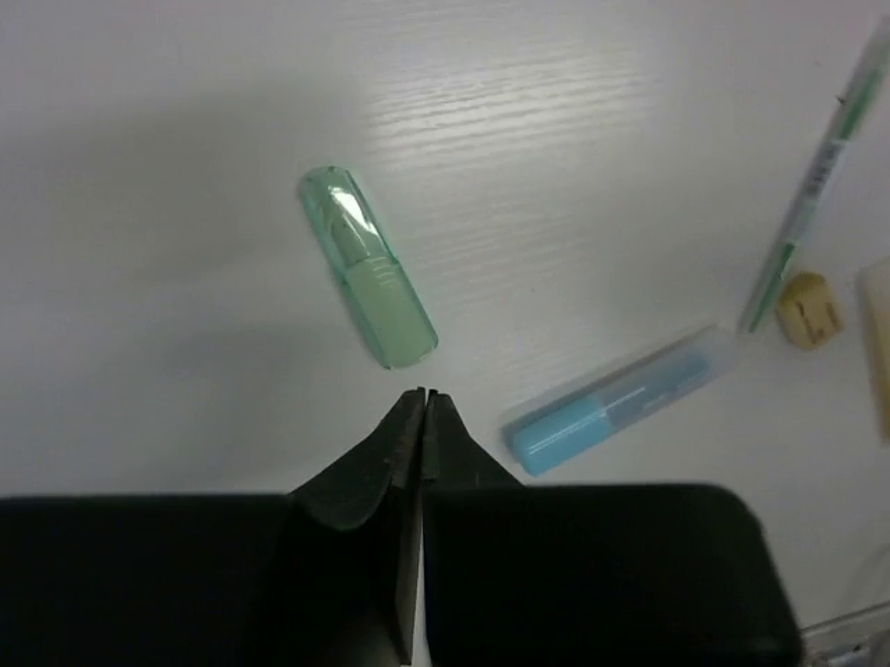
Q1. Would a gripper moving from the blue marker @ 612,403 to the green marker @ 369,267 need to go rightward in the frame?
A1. No

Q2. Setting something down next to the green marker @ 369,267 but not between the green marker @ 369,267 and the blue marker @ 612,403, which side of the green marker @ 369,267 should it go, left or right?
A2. Left

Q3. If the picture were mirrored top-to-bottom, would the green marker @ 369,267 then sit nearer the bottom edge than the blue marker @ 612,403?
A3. Yes

